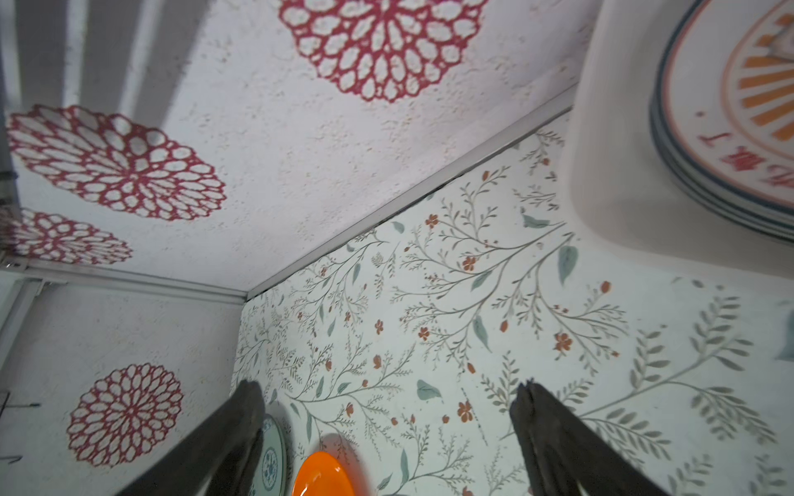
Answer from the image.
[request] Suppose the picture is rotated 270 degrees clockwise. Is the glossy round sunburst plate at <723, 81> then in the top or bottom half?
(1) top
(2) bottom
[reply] (1) top
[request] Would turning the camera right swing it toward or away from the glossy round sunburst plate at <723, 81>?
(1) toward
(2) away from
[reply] (1) toward
